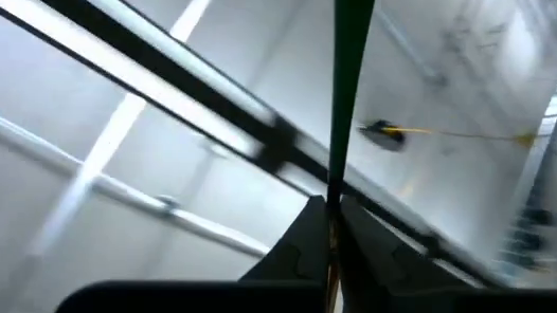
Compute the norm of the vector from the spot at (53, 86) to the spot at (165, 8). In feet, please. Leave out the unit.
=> 1.8
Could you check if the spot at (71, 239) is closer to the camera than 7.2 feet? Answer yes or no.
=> Yes
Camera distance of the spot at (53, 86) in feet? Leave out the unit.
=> 4.1
